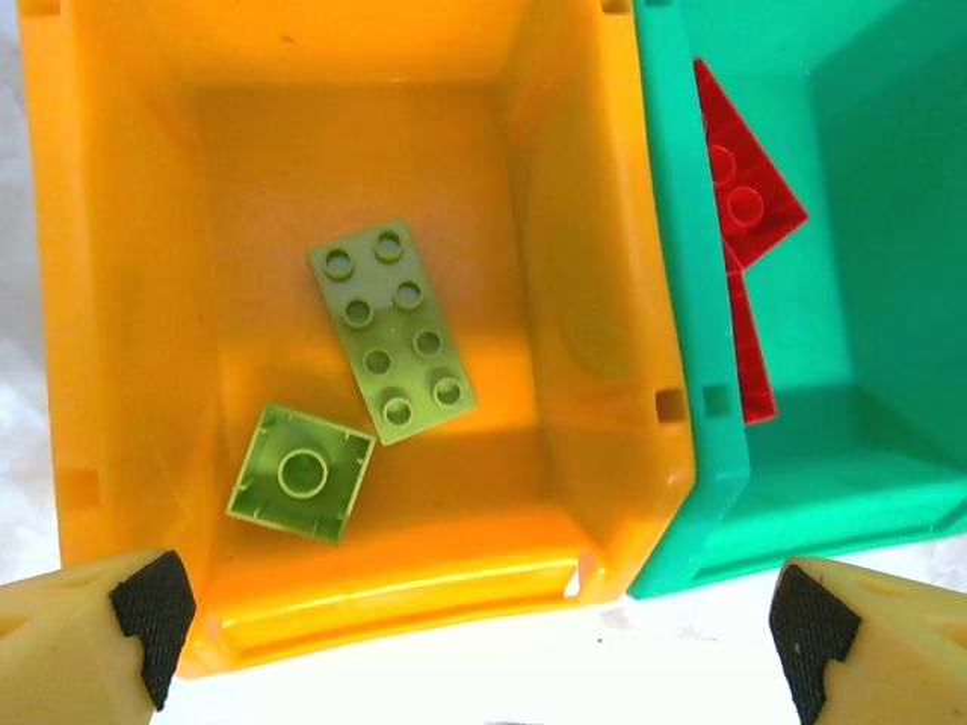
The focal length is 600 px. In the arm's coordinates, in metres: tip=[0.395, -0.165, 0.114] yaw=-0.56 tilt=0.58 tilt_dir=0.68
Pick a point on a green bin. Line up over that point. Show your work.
Green bin: pixel (680, 272)
Going straight down, the gripper lands at: (413, 503)
Offset right in the picture ~ 0.047 m
Offset up in the picture ~ 0.058 m
Picture right, in the arm's axes = (cos(yaw), sin(yaw)) = (cos(-0.56), sin(-0.56)) = (0.847, -0.531)
Picture up, in the arm's axes = (-sin(yaw), cos(yaw)) = (0.531, 0.847)
Move = offset right * picture right + offset up * picture up = 0.047 * (0.847, -0.531) + 0.058 * (0.531, 0.847) = (0.071, 0.024) m
Target = tip + move = (0.395, -0.165) + (0.071, 0.024) = (0.466, -0.141) m
Length of the move = sqrt(0.071**2 + 0.024**2) = 0.075 m
Lined up before the move (within 0.02 m)? 0.075 >= 0.02, so no
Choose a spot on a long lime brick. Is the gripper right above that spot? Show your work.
Long lime brick: pixel (393, 330)
Going straight down, the gripper lands at: (413, 503)
Offset right in the picture ~ -0.008 m
Offset up in the picture ~ 0.054 m
Picture right, in the arm's axes = (cos(yaw), sin(yaw)) = (cos(-0.56), sin(-0.56)) = (0.847, -0.531)
Picture up, in the arm's axes = (-sin(yaw), cos(yaw)) = (0.531, 0.847)
Move = offset right * picture right + offset up * picture up = -0.008 * (0.847, -0.531) + 0.054 * (0.531, 0.847) = (0.022, 0.050) m
Target = tip + move = (0.395, -0.165) + (0.022, 0.050) = (0.417, -0.115) m
Length of the move = sqrt(0.022**2 + 0.050**2) = 0.055 m
Lined up (within 0.02 m)? 0.055 >= 0.02, so no
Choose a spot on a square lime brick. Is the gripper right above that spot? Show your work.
Square lime brick: pixel (299, 472)
Going straight down, the gripper lands at: (413, 503)
Offset right in the picture ~ -0.034 m
Offset up in the picture ~ 0.012 m
Picture right, in the arm's axes = (cos(yaw), sin(yaw)) = (cos(-0.56), sin(-0.56)) = (0.847, -0.531)
Picture up, in the arm's axes = (-sin(yaw), cos(yaw)) = (0.531, 0.847)
Move = offset right * picture right + offset up * picture up = -0.034 * (0.847, -0.531) + 0.012 * (0.531, 0.847) = (-0.022, 0.028) m
Target = tip + move = (0.395, -0.165) + (-0.022, 0.028) = (0.373, -0.137) m
Length of the move = sqrt((-0.022)**2 + 0.028**2) = 0.036 m
Lined up (within 0.02 m)? 0.036 >= 0.02, so no
